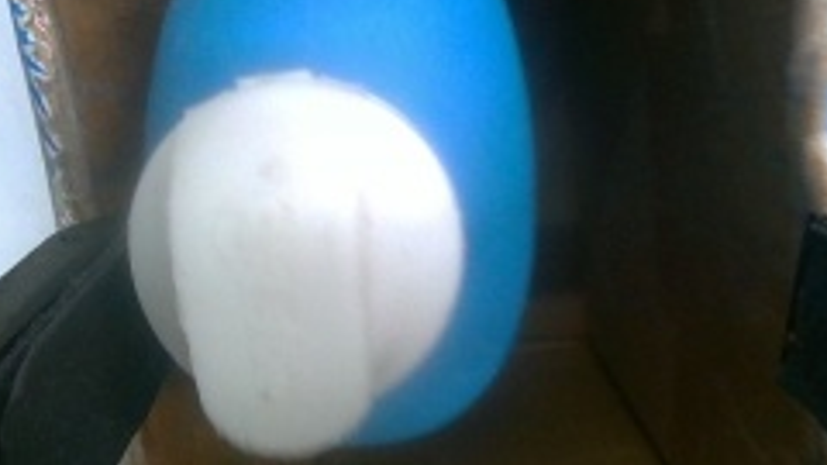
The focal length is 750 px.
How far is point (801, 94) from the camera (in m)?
0.096
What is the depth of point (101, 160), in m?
0.102
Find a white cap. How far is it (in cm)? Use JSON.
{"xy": [294, 215], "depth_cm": 6.4}
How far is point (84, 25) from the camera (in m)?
0.102
